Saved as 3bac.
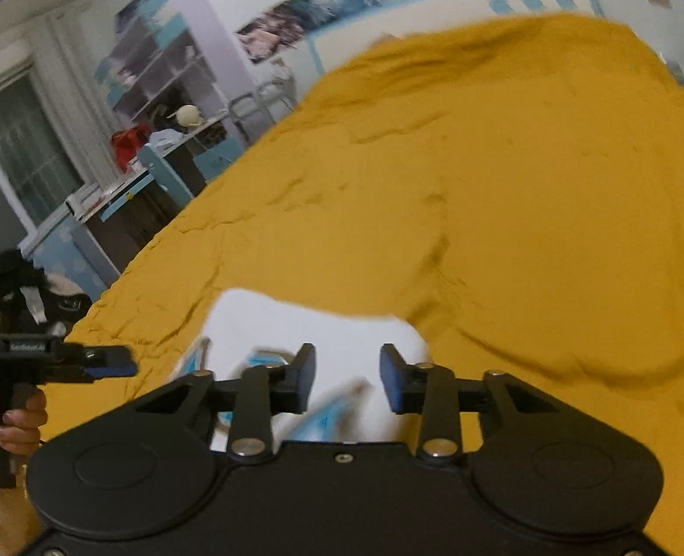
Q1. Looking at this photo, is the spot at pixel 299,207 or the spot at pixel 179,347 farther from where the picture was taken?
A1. The spot at pixel 299,207.

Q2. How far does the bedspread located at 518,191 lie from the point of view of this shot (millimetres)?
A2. 324 mm.

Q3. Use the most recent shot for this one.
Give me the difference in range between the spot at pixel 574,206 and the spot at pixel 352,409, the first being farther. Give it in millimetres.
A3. 66 mm.

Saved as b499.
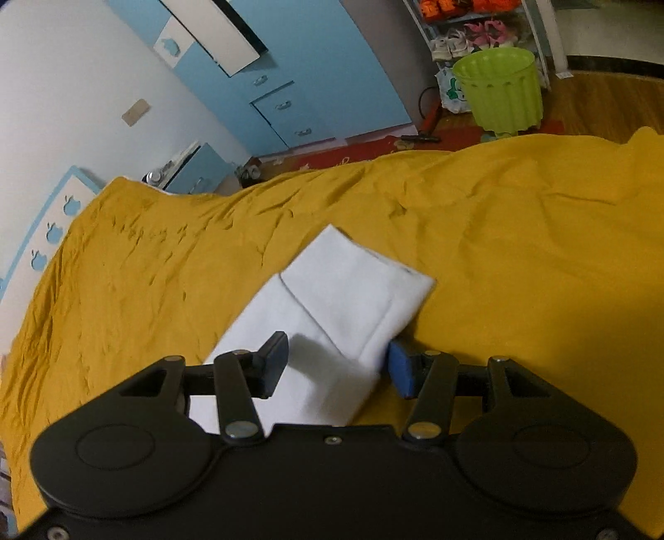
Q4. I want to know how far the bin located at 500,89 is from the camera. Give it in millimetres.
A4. 655 mm.

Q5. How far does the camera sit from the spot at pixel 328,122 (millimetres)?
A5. 1233 mm.

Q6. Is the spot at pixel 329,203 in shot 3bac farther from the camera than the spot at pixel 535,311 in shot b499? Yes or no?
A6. Yes.

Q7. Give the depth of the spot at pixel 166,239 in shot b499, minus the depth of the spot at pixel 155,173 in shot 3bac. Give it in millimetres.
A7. -559 mm.

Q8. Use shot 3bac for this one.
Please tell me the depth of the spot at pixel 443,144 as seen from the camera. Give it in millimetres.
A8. 527 mm.

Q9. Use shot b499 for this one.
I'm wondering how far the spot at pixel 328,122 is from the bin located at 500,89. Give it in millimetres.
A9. 772 mm.

